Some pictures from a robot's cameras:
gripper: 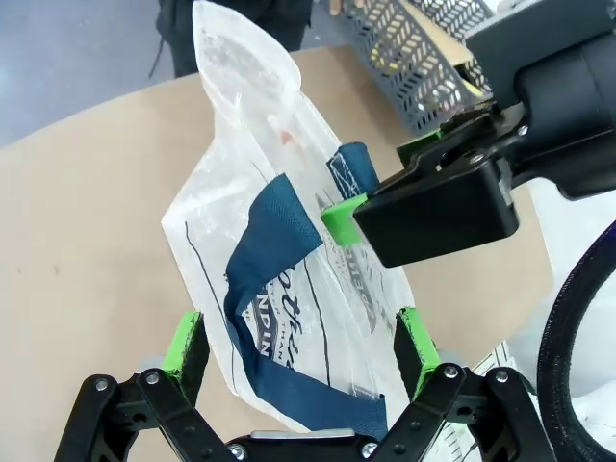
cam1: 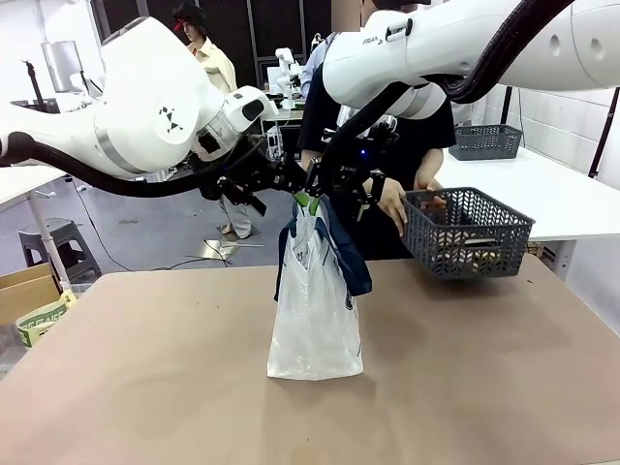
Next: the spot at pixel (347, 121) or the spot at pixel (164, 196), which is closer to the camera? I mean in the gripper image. Closer: the spot at pixel (164, 196)
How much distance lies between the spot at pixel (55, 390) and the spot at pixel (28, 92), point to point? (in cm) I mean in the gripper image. Estimated: 142.3 centimetres.
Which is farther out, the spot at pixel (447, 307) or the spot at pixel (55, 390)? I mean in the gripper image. The spot at pixel (447, 307) is further.
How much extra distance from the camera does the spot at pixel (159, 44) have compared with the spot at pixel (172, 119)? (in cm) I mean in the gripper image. The spot at pixel (159, 44) is 87.4 centimetres farther back.
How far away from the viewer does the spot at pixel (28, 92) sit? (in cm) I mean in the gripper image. Approximately 107.0 centimetres.
